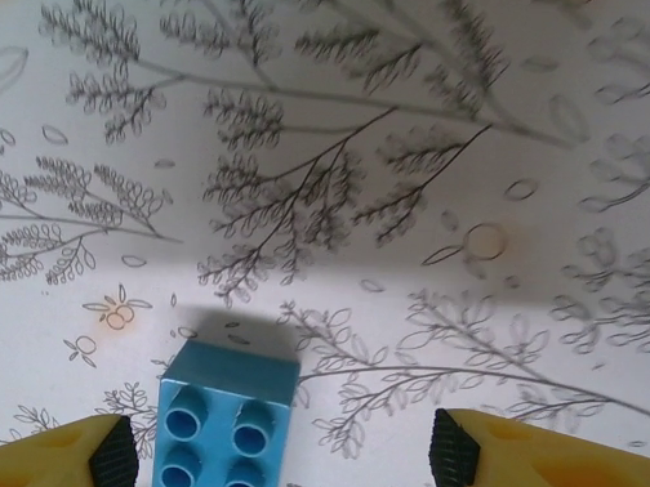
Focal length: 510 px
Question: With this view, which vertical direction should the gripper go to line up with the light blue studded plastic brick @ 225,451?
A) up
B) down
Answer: B) down

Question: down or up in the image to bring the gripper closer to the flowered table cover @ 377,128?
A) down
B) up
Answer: B) up

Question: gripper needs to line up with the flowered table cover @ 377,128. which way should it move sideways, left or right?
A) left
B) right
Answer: B) right

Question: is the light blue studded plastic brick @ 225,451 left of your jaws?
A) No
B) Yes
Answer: B) Yes

